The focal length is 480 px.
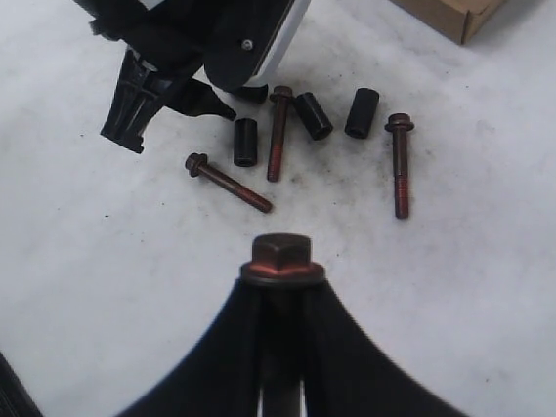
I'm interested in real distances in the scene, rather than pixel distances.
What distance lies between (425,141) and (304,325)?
0.272m

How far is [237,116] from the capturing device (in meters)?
0.381

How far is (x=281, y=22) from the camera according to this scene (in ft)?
0.731

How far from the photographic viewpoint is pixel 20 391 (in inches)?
14.17

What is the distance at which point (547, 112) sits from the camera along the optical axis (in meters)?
0.330

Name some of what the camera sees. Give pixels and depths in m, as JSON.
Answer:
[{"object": "held bolt", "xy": [281, 260], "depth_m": 0.106}]

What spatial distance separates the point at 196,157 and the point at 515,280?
0.235 m

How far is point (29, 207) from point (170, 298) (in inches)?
5.90

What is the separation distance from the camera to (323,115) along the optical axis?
351 millimetres

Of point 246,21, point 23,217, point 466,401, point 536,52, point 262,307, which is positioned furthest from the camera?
point 23,217

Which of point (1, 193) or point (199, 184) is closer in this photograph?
point (199, 184)

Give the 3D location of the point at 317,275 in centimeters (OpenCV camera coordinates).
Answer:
(0.9, 1.5, 11.0)

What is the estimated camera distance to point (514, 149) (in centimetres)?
32.8

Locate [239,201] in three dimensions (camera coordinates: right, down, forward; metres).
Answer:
(-0.029, -0.005, 0.362)

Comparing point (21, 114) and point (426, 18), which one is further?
point (21, 114)

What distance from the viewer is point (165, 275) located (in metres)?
0.360

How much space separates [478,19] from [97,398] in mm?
377

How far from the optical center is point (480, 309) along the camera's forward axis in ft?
1.014
